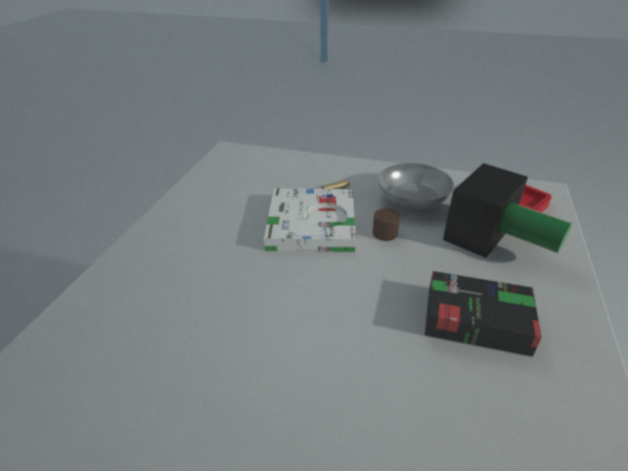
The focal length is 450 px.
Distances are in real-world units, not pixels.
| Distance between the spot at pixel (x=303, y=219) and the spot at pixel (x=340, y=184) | 0.106 metres |
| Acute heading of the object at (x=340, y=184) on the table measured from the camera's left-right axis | 26 degrees |
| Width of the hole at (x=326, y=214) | 0.051 metres |
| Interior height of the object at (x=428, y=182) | 0.023 metres |
